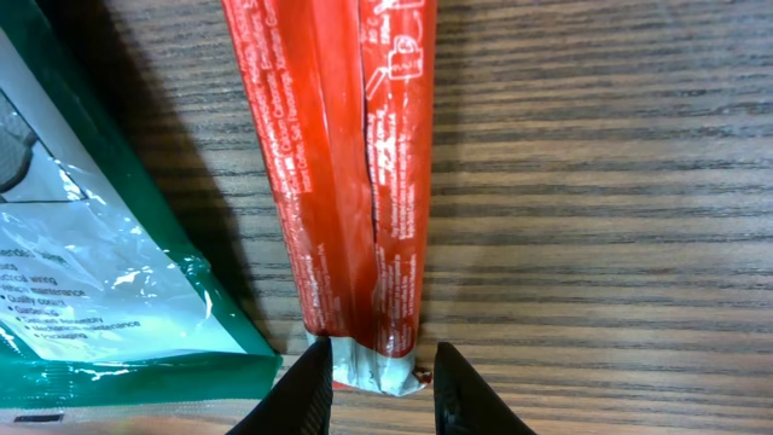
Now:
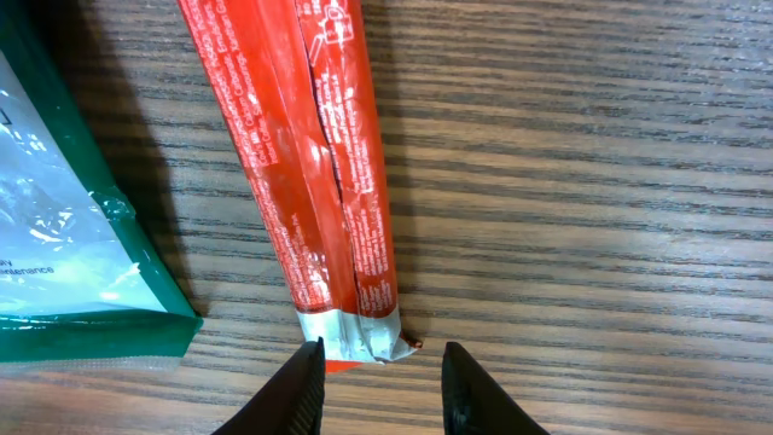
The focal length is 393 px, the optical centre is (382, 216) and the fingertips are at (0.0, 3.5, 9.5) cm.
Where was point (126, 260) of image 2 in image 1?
[204, 309]
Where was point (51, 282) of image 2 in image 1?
[138, 333]
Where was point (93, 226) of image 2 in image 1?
[172, 282]
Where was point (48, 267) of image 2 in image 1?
[135, 321]
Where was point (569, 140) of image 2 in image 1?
[697, 148]
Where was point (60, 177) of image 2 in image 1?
[137, 240]
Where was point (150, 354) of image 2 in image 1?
[231, 397]
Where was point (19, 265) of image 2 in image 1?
[109, 321]
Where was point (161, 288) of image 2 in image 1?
[238, 331]
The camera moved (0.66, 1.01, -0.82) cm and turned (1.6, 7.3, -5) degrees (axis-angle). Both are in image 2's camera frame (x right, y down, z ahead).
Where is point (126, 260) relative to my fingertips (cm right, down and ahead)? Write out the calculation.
Match in image 1: (204, 309)
Lens distortion: small
With the camera's turn undone = (204, 309) rotated by (-1.6, -7.3, 5) degrees = (129, 308)
Shift in y = 308 − 260 = 48 px
Pixels from centre = 308 − 216 = 92 px
Depth = (focal length × move down − pixels from centre × move ahead) / shift = (393 × 1.01 − 92 × (-0.82)) / 48 = (396.93 − (-75.44)) / 48 = 472.37 / 48 = 9.8 cm
Right of the camera = (x − centre x) × depth / focal length = (126 − 382) × 9.8 / 393 = -6.4 cm
Down from the camera = (y − centre y) × depth / focal length = (260 − 216) × 9.8 / 393 = 1.1 cm
Offset = (right, down, depth) − fingertips = (-6.4, 1.1, 9.8) − (0.0, 3.5, 9.5) = (-6.4, -2.4, 0.3) cm
Is that point where the fingertips would close? no
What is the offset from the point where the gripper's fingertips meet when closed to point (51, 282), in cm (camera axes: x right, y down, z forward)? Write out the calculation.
Match in image 1: (138, 333)
Lens distortion: small
With the camera's turn undone = (138, 333) rotated by (-1.6, -7.3, 5) degrees = (48, 331)
Shift in y = 331 − 282 = 49 px
Pixels from centre = 331 − 216 = 115 px
Depth = (focal length × move down − pixels from centre × move ahead) / shift = (393 × 1.01 − 115 × (-0.82)) / 49 = (396.93 − (-94.3)) / 49 = 491.23 / 49 = 10.0 cm
Right of the camera ≈ -8.6 cm
Down from the camera ≈ 1.7 cm
Offset = (right, down, depth) − fingertips = (-8.6, 1.7, 10.0) − (0.0, 3.5, 9.5) = (-8.6, -1.8, 0.5) cm
Is that point where the fingertips would close? no
